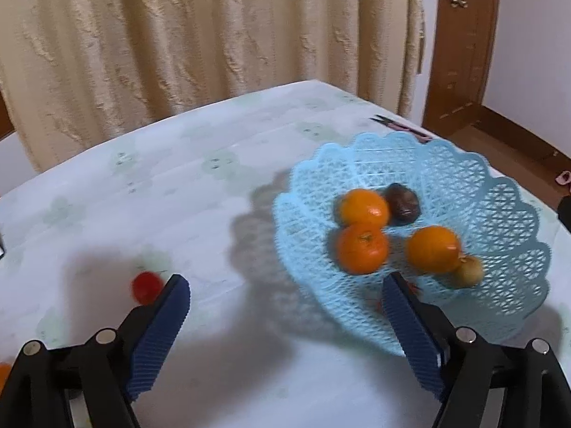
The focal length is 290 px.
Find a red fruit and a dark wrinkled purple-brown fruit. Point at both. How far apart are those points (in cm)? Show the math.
Red fruit: pixel (146, 286), depth ≈ 18.8 cm
Dark wrinkled purple-brown fruit: pixel (404, 208), depth ≈ 22.9 cm
Offset in the image plane ≈ 21.0 cm
Depth offset = 22.9 − 18.8 = 4.1 cm
Straight-line distance = √(offset in the image plane² + depth offset²) = √(21.0² + 4.1²) = 21.4 cm
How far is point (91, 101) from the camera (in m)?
0.45
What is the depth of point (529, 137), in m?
1.60
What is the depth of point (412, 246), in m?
0.19
